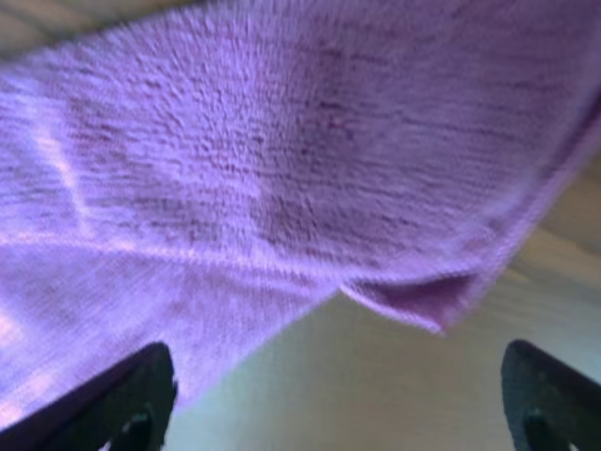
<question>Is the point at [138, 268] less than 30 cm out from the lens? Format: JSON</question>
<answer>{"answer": true}</answer>
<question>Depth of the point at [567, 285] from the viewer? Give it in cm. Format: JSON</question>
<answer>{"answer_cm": 16.2}</answer>
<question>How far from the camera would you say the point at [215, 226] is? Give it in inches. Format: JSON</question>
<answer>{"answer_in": 5.8}</answer>
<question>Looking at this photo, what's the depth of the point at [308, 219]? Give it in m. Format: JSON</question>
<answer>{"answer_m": 0.145}</answer>
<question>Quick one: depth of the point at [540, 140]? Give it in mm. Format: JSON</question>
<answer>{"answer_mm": 132}</answer>
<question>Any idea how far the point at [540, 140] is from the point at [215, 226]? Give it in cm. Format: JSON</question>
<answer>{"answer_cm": 11.6}</answer>
